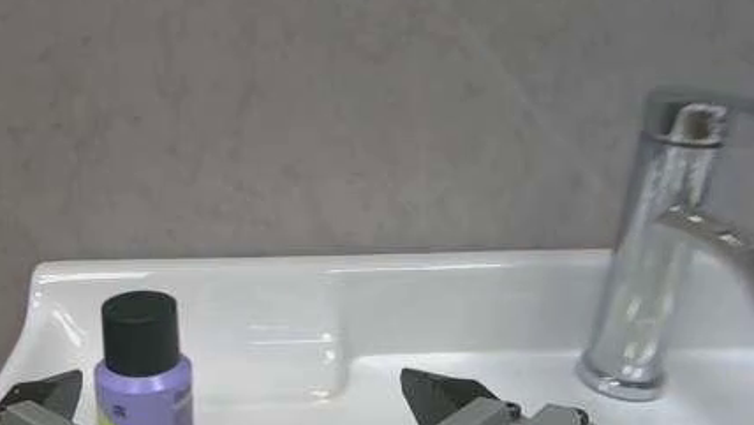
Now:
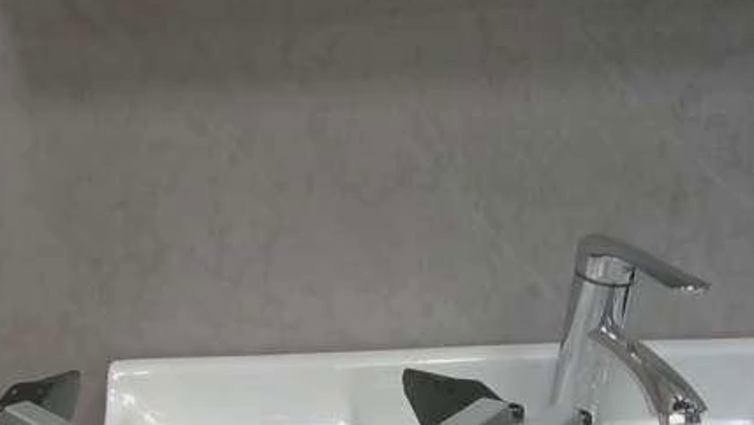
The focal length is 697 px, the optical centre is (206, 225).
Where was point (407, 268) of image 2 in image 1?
[416, 147]
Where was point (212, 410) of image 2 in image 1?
hidden
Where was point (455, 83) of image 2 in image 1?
out of view
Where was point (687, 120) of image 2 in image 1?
out of view
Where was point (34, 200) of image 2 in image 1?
out of view
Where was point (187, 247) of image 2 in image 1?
[133, 115]
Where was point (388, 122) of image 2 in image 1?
out of view
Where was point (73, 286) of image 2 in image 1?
out of view
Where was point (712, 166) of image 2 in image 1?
out of view
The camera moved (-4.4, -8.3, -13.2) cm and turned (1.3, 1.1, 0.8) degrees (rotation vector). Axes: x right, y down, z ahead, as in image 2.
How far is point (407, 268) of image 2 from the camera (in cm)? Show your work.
Same point in image 1: (416, 147)
Lens distortion: small
Without the rotation = (416, 147) rotated by (-1.3, -1.1, -0.8) degrees = (400, 161)
Disparity in y = 161 - 268 = -107 px
Pixels from centre = 161 - 225 = -64 px
Depth = (focal length × move down - pixels from centre × move ahead) / disparity = (697 × (-8.3) - (-64) × (-13.2)) / (-107) = (-5785.1 - 844.8) / (-107) = -6629.9 / (-107) = 62.0 cm
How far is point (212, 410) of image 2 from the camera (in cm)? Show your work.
Same point in image 1: hidden, so can't triangulate
Depth ≈ 60.7 cm
